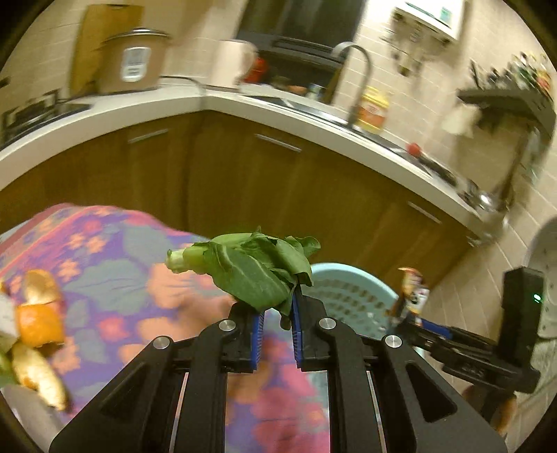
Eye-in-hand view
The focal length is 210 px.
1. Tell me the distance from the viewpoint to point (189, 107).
50.6 centimeters.
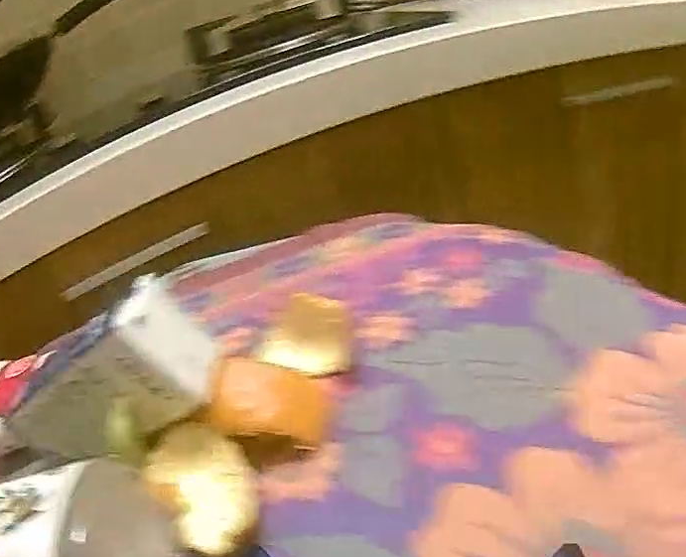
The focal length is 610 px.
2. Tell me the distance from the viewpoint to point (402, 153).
55.1 centimeters.
